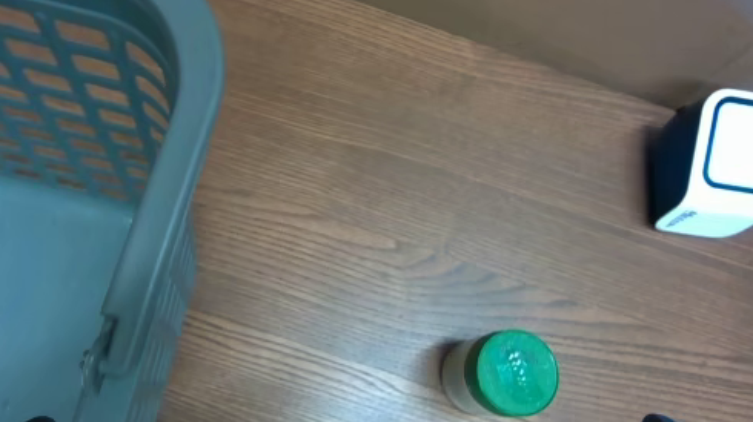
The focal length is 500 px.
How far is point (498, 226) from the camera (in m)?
0.497
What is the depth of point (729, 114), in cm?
45.6
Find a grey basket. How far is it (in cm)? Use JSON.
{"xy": [29, 100], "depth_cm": 30.3}
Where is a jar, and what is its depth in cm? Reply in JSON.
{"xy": [501, 375], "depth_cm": 37.3}
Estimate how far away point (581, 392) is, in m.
0.465
